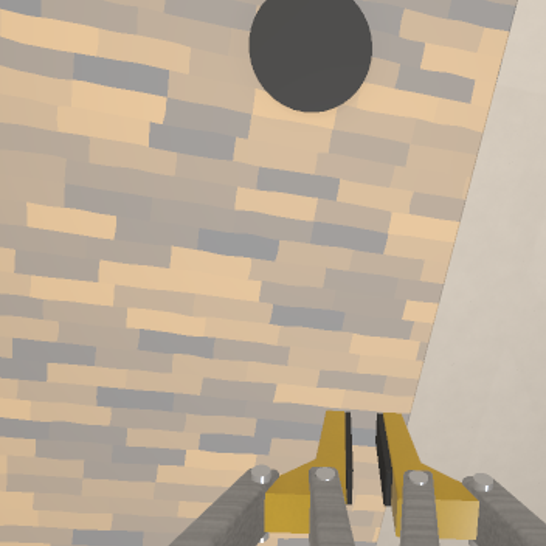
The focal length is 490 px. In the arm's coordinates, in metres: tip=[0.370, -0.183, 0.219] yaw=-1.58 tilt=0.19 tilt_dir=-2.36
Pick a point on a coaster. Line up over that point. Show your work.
Coaster: pixel (311, 47)
Spot straight below the gripper: (304, 209)
Error right in the image ≈ 0.004 m
Error up in the image ≈ 0.133 m
Image right, in the arm's axes = (cos(yaw), sin(yaw)) = (cos(-1.58), sin(-1.58)) = (-0.009, -1.000)
Image up, in the arm's axes = (-sin(yaw), cos(yaw)) = (1.000, -0.009)
Move = error right × image right + error up × image up = 0.004 × (-0.009, -1.000) + 0.133 × (1.000, -0.009) = (0.133, -0.005) m
New position = tip + move = (0.370, -0.183) + (0.133, -0.005) = (0.503, -0.188) m
Distance to move = √(0.133² + (-0.005)²) = 0.133 m
Lined up already (within 0.02 m)? 0.133 ≥ 0.02, so no
